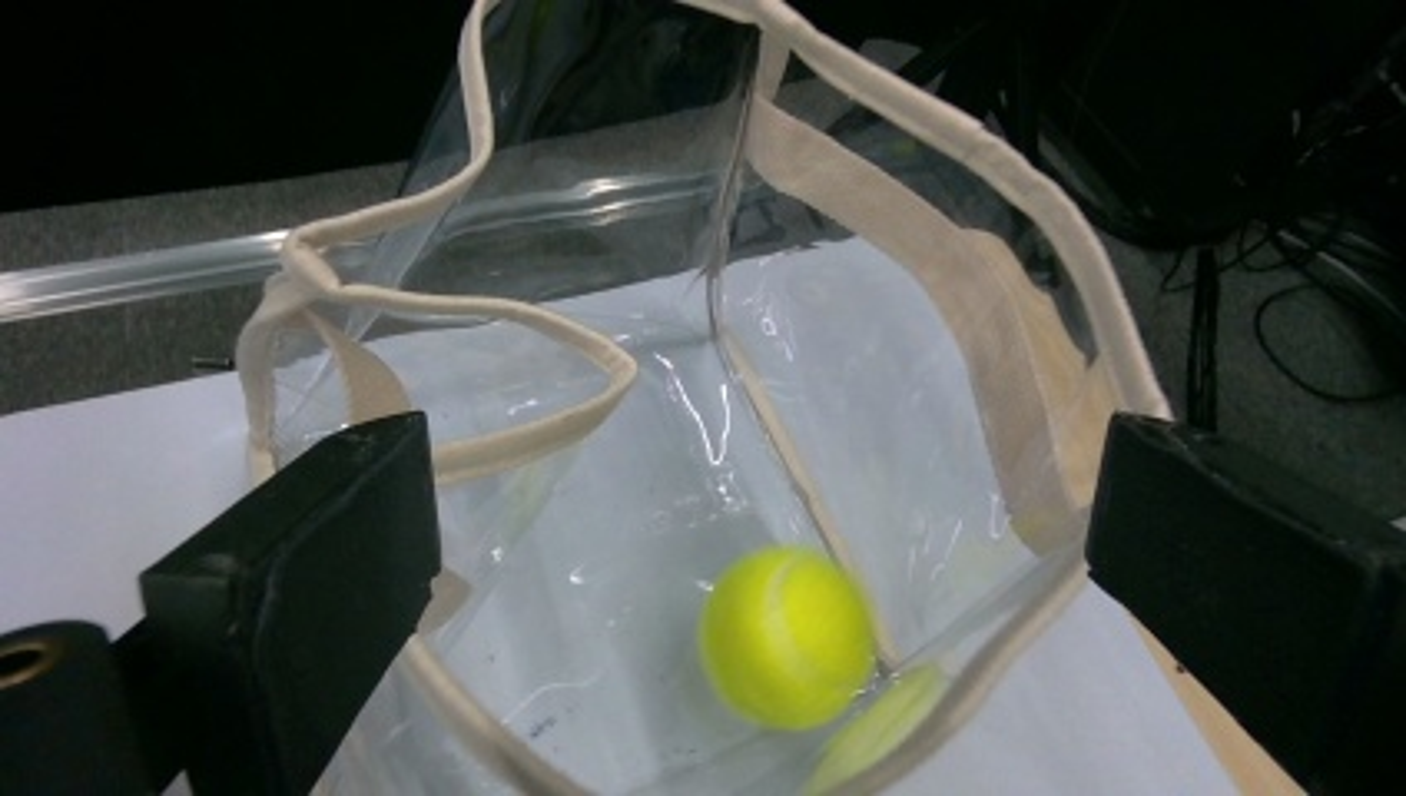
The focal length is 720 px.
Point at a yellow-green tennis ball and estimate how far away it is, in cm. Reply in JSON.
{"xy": [784, 625], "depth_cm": 30.8}
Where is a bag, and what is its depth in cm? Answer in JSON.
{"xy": [734, 306], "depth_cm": 41.8}
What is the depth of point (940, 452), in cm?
39.0
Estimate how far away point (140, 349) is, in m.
1.091
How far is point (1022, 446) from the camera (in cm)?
21.1
